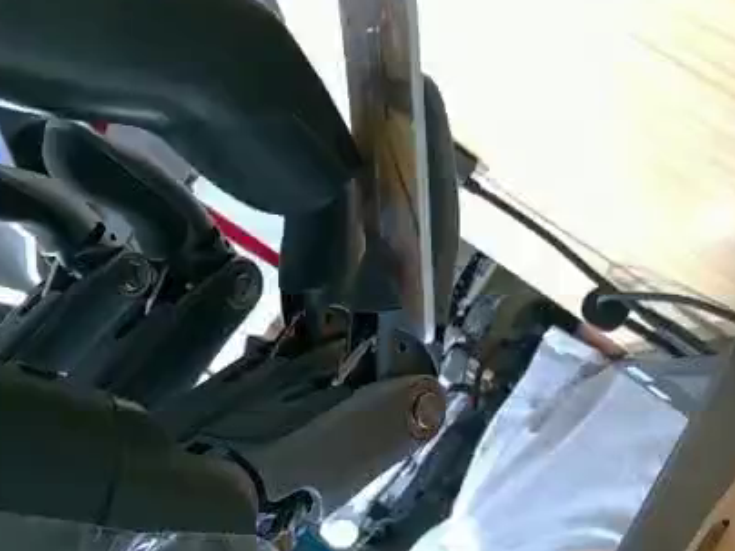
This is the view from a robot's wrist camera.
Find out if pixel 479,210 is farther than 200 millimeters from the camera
Yes
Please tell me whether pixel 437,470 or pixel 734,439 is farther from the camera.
Pixel 437,470
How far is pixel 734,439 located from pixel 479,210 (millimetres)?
182 millimeters
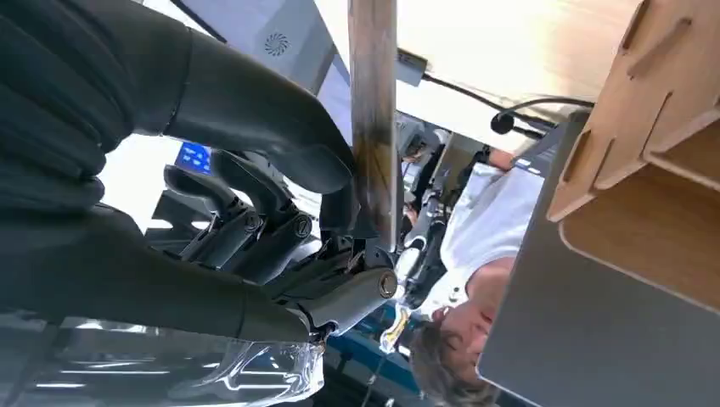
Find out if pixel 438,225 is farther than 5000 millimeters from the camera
No
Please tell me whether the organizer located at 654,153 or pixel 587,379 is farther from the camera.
Pixel 587,379
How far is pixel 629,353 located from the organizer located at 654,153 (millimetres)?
225 millimeters
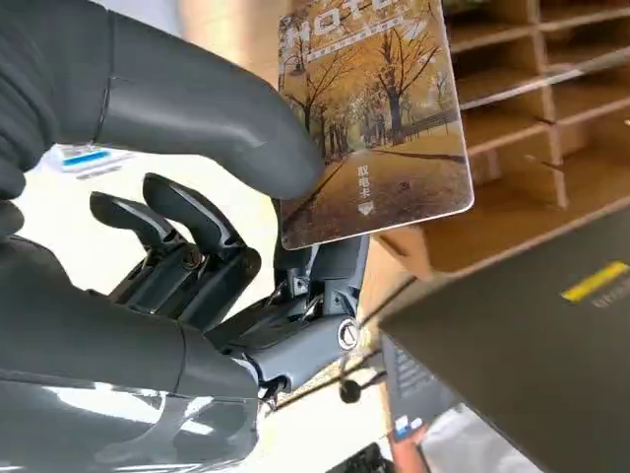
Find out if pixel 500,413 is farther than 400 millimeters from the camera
No
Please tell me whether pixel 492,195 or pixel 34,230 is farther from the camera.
Pixel 492,195
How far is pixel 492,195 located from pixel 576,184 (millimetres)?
57 millimeters
